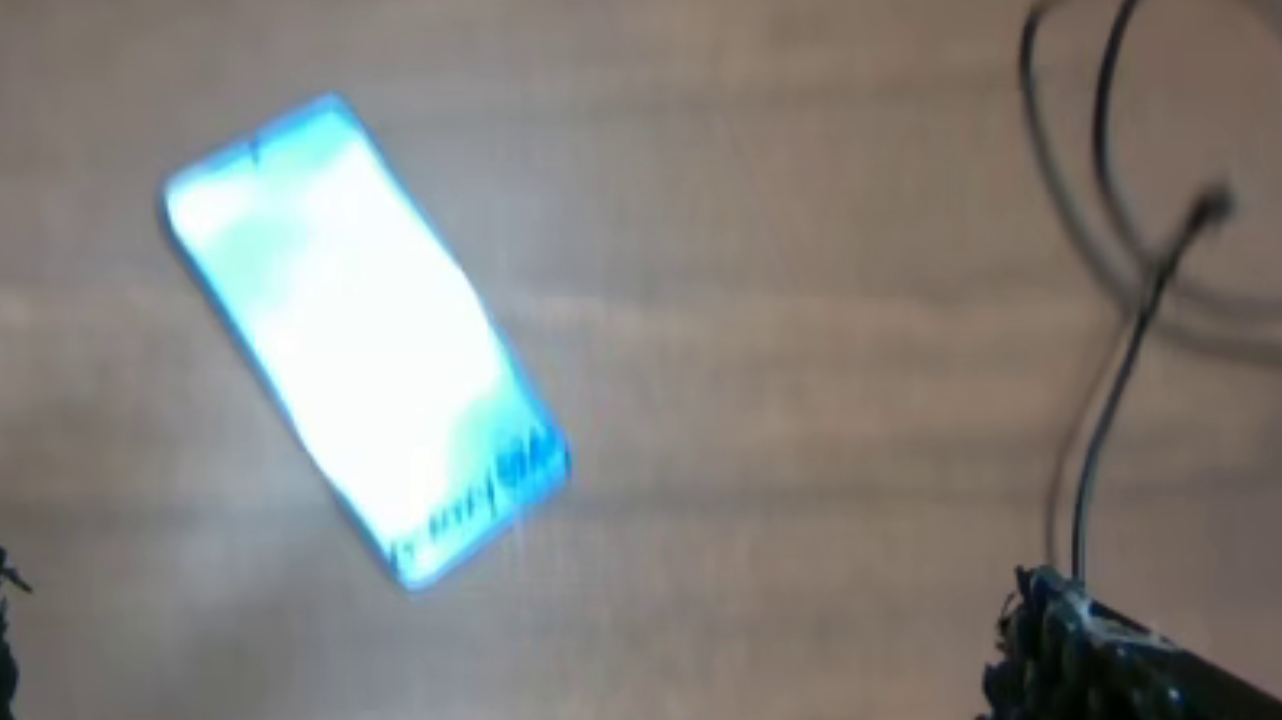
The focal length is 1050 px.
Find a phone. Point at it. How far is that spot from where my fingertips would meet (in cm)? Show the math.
Where the fingertips would meet: pixel (505, 630), depth ≈ 9.5 cm
Phone: pixel (324, 263), depth ≈ 36.4 cm
Ahead = object depth − fingertip depth = 36.4 − 9.5 = 26.9 cm
Right of the fingertips ≈ -6.5 cm
Down from the fingertips ≈ -3.3 cm
Total distance = √(ahead² + right² + down²) = √(26.9² + (-6.5)² + (-3.3)²) = 27.9 cm
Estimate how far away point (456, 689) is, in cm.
35.7
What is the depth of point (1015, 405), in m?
0.444
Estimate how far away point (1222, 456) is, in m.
0.472
